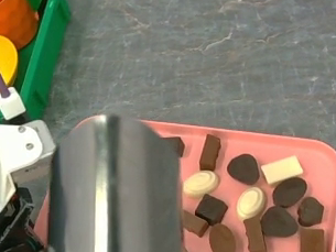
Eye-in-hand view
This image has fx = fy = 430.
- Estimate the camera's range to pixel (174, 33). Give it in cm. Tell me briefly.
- Roughly 59.2 centimetres from the viewpoint.
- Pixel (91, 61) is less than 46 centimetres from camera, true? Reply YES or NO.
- NO.
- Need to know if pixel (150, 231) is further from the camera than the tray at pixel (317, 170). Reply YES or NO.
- NO.
